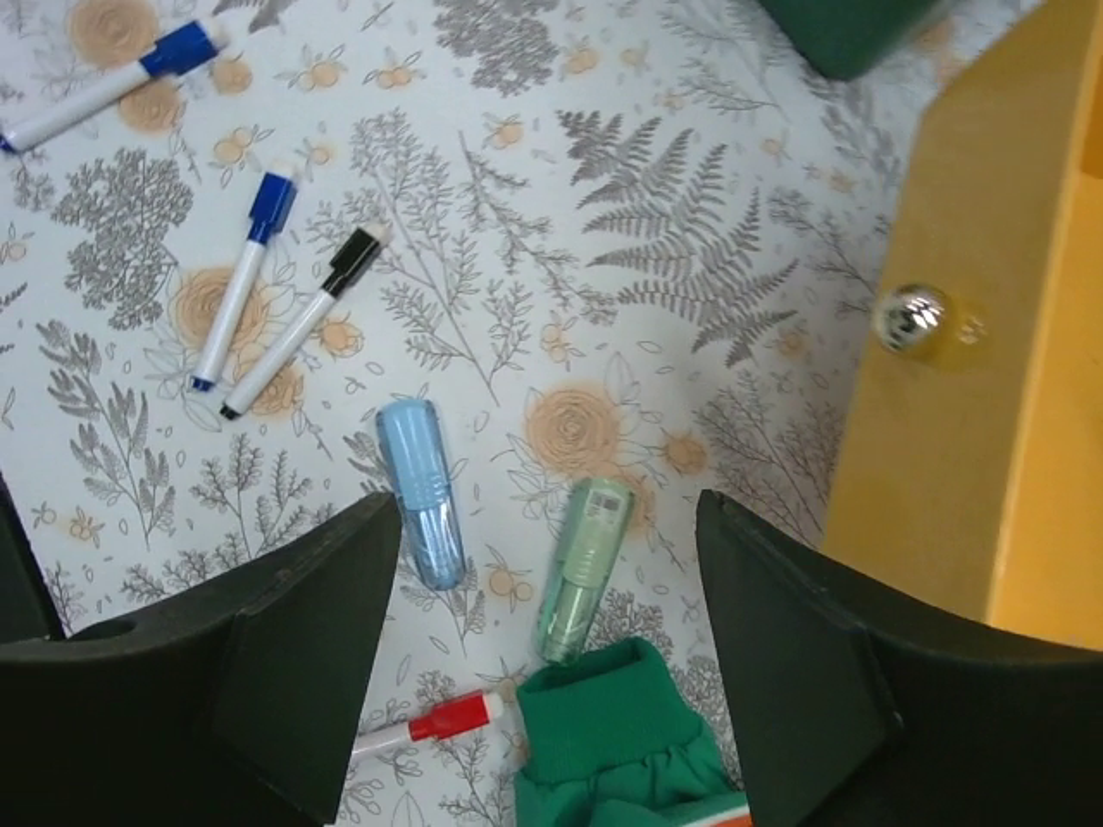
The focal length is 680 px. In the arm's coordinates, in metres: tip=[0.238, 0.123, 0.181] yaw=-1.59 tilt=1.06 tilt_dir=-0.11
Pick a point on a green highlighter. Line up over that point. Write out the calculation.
Green highlighter: pixel (598, 512)
Where the gripper would land: (495, 525)
Offset right in the image ≈ 0.046 m
Offset up in the image ≈ 0.006 m
Image right, in the arm's axes = (cos(yaw), sin(yaw)) = (cos(-1.59), sin(-1.59)) = (-0.019, -1.000)
Image up, in the arm's axes = (-sin(yaw), cos(yaw)) = (1.000, -0.019)
Move = offset right × image right + offset up × image up = 0.046 × (-0.019, -1.000) + 0.006 × (1.000, -0.019) = (0.005, -0.046) m
Target = tip + move = (0.238, 0.123) + (0.005, -0.046) = (0.243, 0.077) m
Distance to move = √(0.005² + (-0.046)²) = 0.046 m
Lined up to begin with (within 0.02 m)? 0.046 ≥ 0.02, so no
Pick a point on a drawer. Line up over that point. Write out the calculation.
Drawer: pixel (967, 495)
Where the gripper would land: (495, 525)
Offset right in the image ≈ 0.109 m
Offset up in the image ≈ 0.004 m
Image right, in the arm's axes = (cos(yaw), sin(yaw)) = (cos(-1.59), sin(-1.59)) = (-0.019, -1.000)
Image up, in the arm's axes = (-sin(yaw), cos(yaw)) = (1.000, -0.019)
Move = offset right × image right + offset up × image up = 0.109 × (-0.019, -1.000) + 0.004 × (1.000, -0.019) = (0.002, -0.109) m
Target = tip + move = (0.238, 0.123) + (0.002, -0.109) = (0.240, 0.014) m
Distance to move = √(0.002² + (-0.109)²) = 0.109 m
Lined up to begin with (within 0.02 m)? 0.109 ≥ 0.02, so no
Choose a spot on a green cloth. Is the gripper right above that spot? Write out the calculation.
Green cloth: pixel (626, 757)
Where the gripper would land: (495, 525)
Offset right in the image ≈ 0.054 m
Offset up in the image ≈ -0.094 m
Image right, in the arm's axes = (cos(yaw), sin(yaw)) = (cos(-1.59), sin(-1.59)) = (-0.019, -1.000)
Image up, in the arm's axes = (-sin(yaw), cos(yaw)) = (1.000, -0.019)
Move = offset right × image right + offset up × image up = 0.054 × (-0.019, -1.000) + (-0.094) × (1.000, -0.019) = (-0.095, -0.052) m
Target = tip + move = (0.238, 0.123) + (-0.095, -0.052) = (0.143, 0.071) m
Distance to move = √((-0.095)² + (-0.052)²) = 0.108 m
Lined up (within 0.02 m)? 0.108 ≥ 0.02, so no
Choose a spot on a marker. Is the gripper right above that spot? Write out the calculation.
Marker: pixel (278, 190)
Where the gripper would land: (495, 525)
Offset right in the image ≈ -0.102 m
Offset up in the image ≈ 0.150 m
Image right, in the arm's axes = (cos(yaw), sin(yaw)) = (cos(-1.59), sin(-1.59)) = (-0.019, -1.000)
Image up, in the arm's axes = (-sin(yaw), cos(yaw)) = (1.000, -0.019)
Move = offset right × image right + offset up × image up = -0.102 × (-0.019, -1.000) + 0.150 × (1.000, -0.019) = (0.152, 0.099) m
Target = tip + move = (0.238, 0.123) + (0.152, 0.099) = (0.390, 0.222) m
Distance to move = √(0.152² + 0.099²) = 0.181 m
Lined up (within 0.02 m)? 0.181 ≥ 0.02, so no
